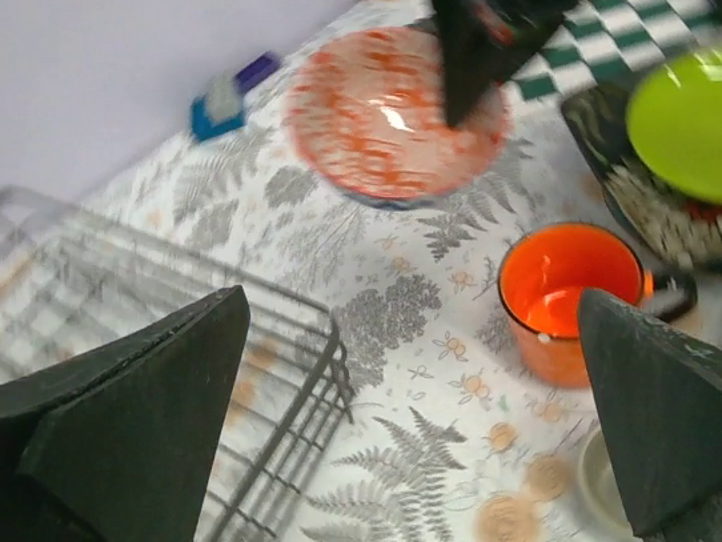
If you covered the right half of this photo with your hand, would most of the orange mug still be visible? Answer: No
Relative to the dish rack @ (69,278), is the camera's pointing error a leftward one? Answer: No
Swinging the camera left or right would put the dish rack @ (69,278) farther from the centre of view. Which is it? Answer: Right
